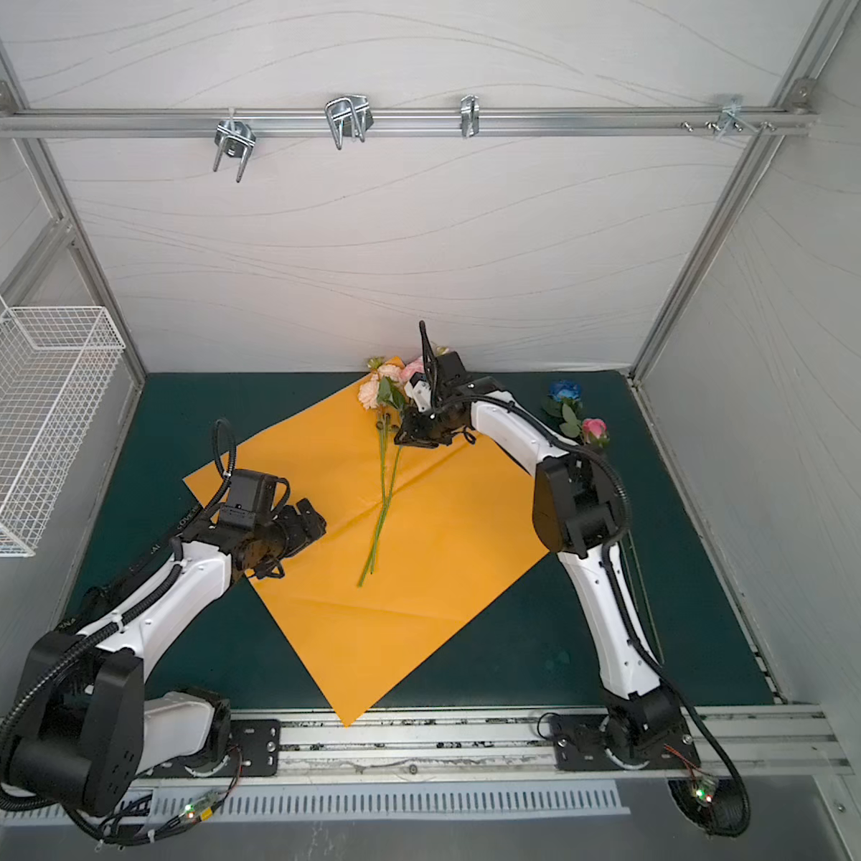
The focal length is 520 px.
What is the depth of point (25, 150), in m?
0.842
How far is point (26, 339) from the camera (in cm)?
81.1
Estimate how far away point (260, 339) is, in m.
1.199
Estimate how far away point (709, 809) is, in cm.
73.9
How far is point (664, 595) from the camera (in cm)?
90.0
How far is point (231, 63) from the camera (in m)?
0.781
